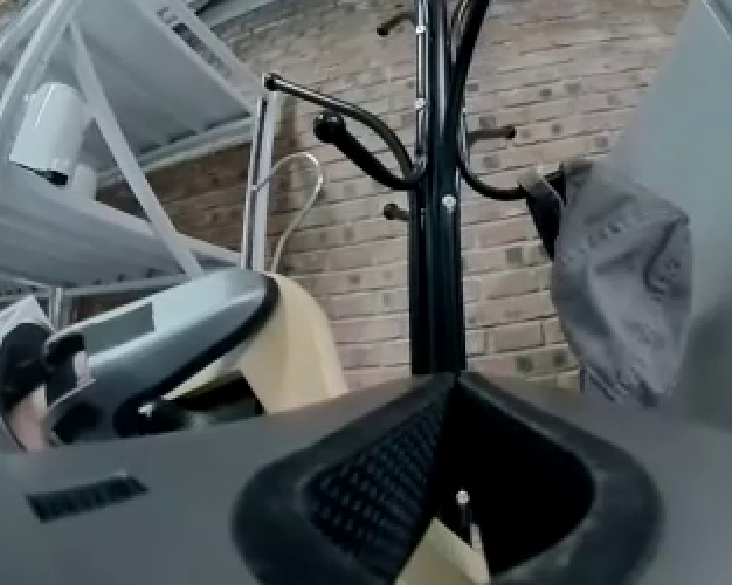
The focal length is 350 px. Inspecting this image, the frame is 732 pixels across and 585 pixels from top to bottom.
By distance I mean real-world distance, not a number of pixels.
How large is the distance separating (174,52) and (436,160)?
0.800m

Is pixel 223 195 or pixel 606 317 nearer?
pixel 606 317

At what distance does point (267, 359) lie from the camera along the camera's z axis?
0.508ft

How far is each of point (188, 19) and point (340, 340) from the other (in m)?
0.845

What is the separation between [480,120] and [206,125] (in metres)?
0.843

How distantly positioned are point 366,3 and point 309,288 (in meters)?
1.008

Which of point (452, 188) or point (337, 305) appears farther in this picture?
point (337, 305)

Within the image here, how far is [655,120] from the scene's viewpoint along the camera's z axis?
31.9cm

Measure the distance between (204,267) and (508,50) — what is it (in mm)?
1015

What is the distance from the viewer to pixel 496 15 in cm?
81.4

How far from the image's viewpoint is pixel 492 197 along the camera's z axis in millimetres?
310

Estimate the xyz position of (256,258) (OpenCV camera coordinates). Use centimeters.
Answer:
(-28.1, -8.0, 91.9)

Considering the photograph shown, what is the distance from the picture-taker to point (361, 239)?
90.9 centimetres

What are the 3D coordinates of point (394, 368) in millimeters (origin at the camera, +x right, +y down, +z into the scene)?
(62, 178, 845)

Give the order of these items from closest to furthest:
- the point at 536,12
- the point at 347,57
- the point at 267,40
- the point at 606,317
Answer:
1. the point at 606,317
2. the point at 536,12
3. the point at 347,57
4. the point at 267,40

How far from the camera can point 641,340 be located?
0.193 m

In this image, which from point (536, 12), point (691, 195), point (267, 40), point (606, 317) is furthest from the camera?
point (267, 40)

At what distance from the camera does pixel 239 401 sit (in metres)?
0.181

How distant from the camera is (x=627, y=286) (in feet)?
0.668

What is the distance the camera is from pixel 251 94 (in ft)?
3.065

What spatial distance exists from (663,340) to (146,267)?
3.806ft

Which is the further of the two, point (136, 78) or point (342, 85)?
point (342, 85)

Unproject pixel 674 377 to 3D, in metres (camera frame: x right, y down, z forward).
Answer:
(0.208, 0.073, 0.193)
